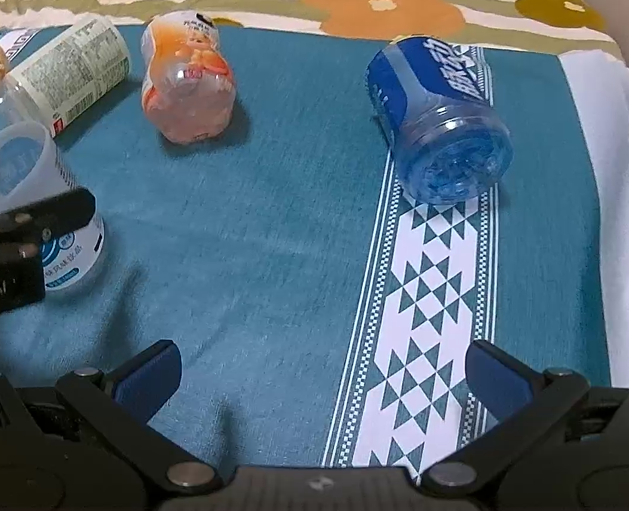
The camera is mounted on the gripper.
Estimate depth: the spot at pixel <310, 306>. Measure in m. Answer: Approximately 0.222 m.
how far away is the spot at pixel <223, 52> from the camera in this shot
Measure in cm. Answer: The spot at pixel <223, 52> sits about 33.1 cm away.
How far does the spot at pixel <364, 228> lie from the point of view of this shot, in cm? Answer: Depth: 24.2 cm.
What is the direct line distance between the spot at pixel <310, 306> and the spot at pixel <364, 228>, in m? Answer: ~0.054 m
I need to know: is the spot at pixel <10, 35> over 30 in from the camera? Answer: No.
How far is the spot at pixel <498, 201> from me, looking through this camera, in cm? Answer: The spot at pixel <498, 201> sits about 24.9 cm away.
